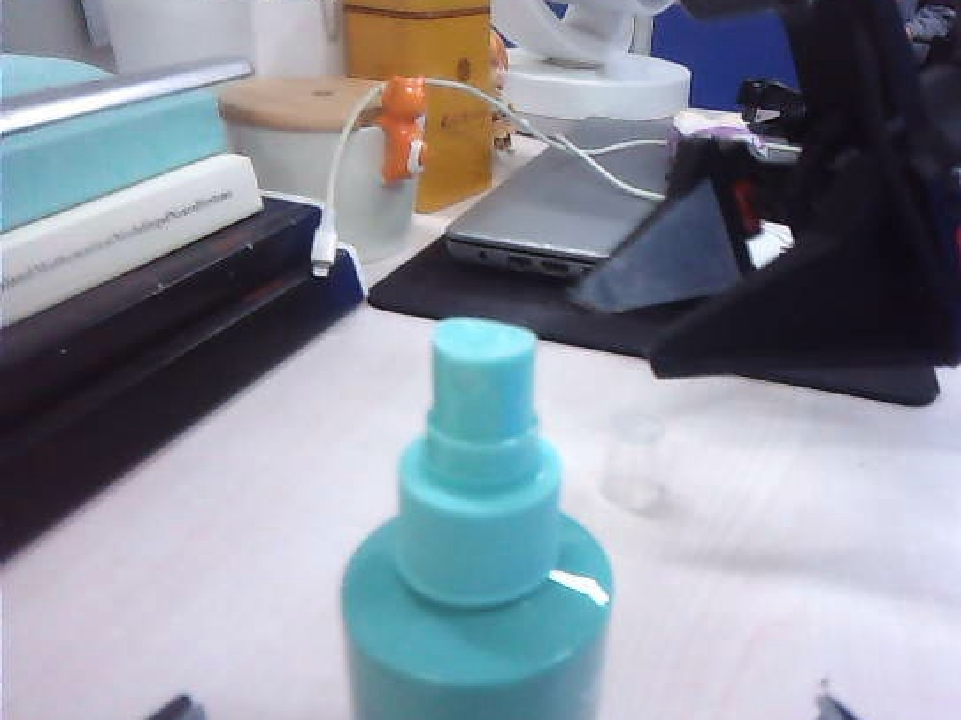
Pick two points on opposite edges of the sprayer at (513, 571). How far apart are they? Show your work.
True size ≈ 4.6 cm
Endpoints: (345, 571), (611, 571)
Apparent size = 611 - 345 = 266 px
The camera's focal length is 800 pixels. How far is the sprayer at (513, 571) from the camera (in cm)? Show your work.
Distance = focal length * true size / apparent size = 800 * 4.6 / 266 = 13.8 cm
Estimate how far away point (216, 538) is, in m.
0.240
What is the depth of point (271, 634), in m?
0.210
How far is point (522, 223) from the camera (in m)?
0.425
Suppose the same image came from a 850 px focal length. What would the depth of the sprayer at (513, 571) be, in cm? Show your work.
Distance = focal length * true size / apparent size = 850 * 4.6 / 266 = 14.7 cm
